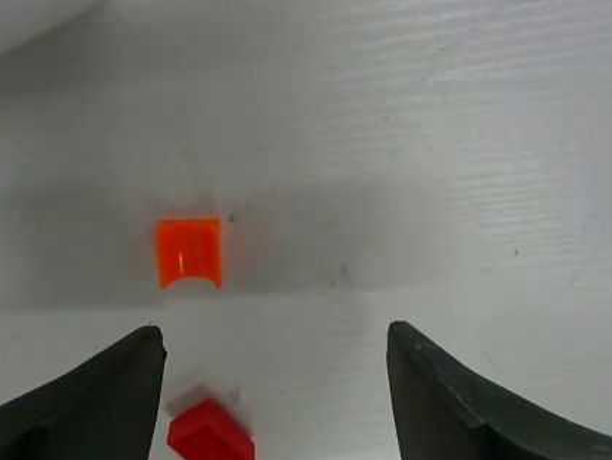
What's the distance between the red brick at (212,440) and the spot at pixel (464,332) (cm)?
8.2 centimetres
Is the red brick at (212,440) set back farther from the camera than the spot at pixel (97,368)?
yes
Could you estimate how far the spot at pixel (256,393) is from the camera (cm)?
17.6 centimetres
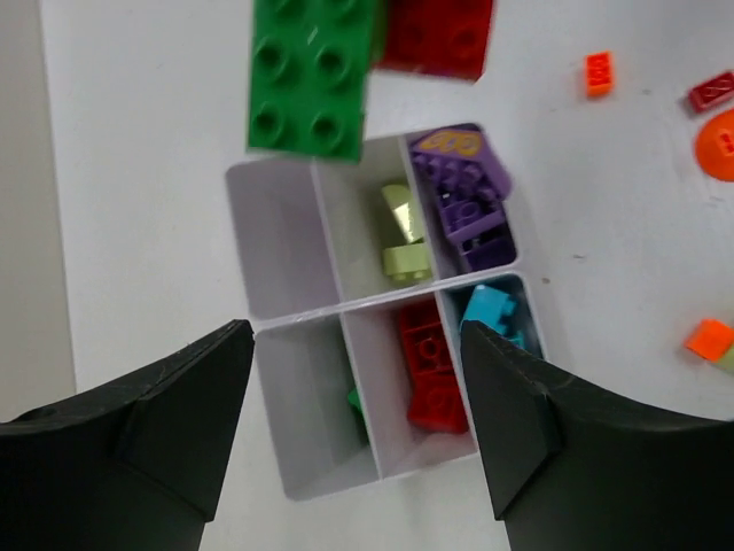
What's the distance between the spot at pixel (493,100) and the white organiser at (301,316) (cm)?
22.4 centimetres
Is the white organiser at (301,316) set back farther from the camera than the spot at pixel (290,86)?
yes
Could you estimate how far the spot at pixel (388,142) is from the camera (cm)?
27.6 centimetres
